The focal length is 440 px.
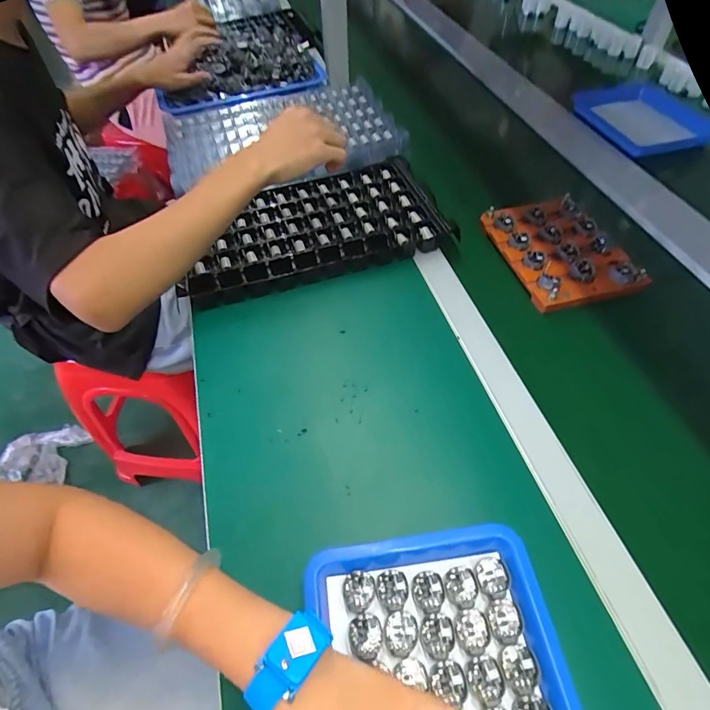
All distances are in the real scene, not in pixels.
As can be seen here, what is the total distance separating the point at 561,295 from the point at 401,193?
0.260m

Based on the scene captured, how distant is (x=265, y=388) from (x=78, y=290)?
0.669 feet

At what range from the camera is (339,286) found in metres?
0.557

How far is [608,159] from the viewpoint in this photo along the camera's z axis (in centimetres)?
120.8

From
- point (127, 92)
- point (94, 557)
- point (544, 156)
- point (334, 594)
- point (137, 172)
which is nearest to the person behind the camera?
point (94, 557)

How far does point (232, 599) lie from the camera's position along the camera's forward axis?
0.289 metres

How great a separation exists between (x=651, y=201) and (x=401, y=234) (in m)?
0.981

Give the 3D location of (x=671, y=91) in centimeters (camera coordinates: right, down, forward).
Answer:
(62.0, -51.7, 87.0)

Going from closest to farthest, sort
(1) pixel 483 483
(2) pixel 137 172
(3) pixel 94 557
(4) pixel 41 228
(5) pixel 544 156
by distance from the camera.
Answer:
(3) pixel 94 557 < (4) pixel 41 228 < (1) pixel 483 483 < (2) pixel 137 172 < (5) pixel 544 156

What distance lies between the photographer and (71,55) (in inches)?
39.65

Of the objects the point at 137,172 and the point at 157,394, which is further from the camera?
the point at 137,172

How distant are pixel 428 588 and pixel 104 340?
23.39 inches

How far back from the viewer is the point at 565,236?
594mm

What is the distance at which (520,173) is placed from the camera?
5.540 feet

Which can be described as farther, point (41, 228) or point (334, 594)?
point (41, 228)

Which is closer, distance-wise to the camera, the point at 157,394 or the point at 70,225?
the point at 70,225

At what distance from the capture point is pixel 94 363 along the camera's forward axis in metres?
0.741

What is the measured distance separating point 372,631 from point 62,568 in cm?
21.8

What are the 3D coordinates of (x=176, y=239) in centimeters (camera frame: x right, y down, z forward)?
(-18.6, -12.0, 46.2)

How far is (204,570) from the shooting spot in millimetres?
300

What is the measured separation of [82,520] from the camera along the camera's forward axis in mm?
298

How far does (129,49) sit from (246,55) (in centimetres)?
26.6

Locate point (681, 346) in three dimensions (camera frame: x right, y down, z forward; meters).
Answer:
(0.985, -0.025, 1.339)
